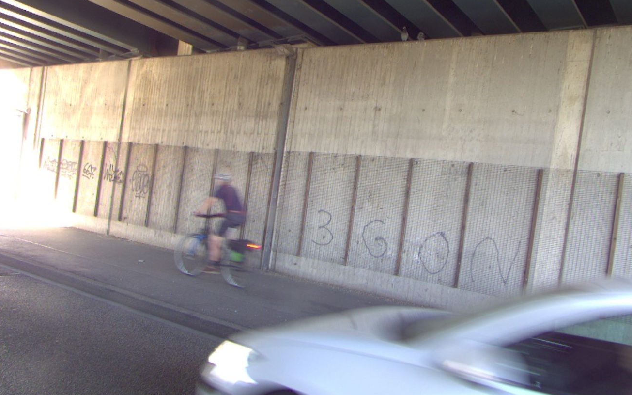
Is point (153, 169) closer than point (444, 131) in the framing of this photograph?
No

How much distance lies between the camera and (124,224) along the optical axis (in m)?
12.6

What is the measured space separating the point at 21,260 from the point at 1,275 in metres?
0.72

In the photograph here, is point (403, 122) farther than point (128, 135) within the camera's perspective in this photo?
No

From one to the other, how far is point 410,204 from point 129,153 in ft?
26.0

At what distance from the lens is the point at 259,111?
10.4 metres

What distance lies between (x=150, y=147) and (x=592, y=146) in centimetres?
982

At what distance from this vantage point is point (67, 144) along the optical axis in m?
14.4

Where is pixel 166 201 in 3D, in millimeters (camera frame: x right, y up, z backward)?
(-3637, -108, -11752)

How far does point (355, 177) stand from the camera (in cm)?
901

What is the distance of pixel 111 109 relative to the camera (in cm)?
1331

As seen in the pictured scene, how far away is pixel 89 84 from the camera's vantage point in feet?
45.6

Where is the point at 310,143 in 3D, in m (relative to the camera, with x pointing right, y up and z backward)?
(-0.10, 1.03, -9.59)

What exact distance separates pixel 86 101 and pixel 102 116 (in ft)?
3.17

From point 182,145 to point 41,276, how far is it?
4.76 m

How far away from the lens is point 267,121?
10.3 m

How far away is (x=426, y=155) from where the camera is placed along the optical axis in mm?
8283

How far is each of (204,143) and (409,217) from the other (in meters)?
5.33

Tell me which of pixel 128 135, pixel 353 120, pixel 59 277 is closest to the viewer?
pixel 59 277

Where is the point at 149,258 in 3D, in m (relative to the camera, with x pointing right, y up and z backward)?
(-3.41, -1.22, -9.90)

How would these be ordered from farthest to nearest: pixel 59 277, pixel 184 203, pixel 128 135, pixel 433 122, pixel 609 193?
pixel 128 135
pixel 184 203
pixel 433 122
pixel 59 277
pixel 609 193

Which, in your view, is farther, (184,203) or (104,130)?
(104,130)

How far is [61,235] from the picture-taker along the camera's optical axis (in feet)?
39.3
